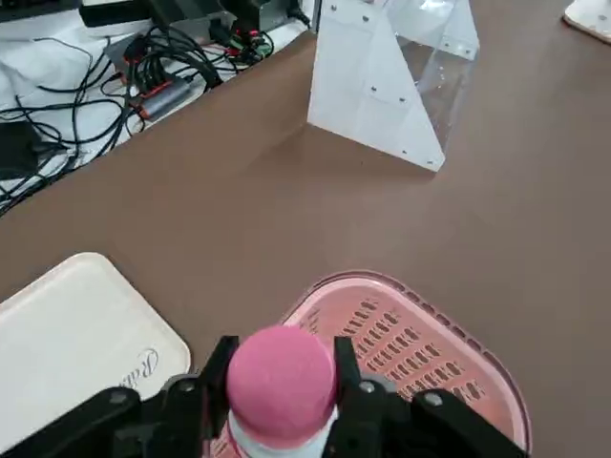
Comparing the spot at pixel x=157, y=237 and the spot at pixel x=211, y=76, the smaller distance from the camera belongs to the spot at pixel x=157, y=237.
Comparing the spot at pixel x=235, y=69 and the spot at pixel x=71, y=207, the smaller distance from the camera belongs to the spot at pixel x=71, y=207.
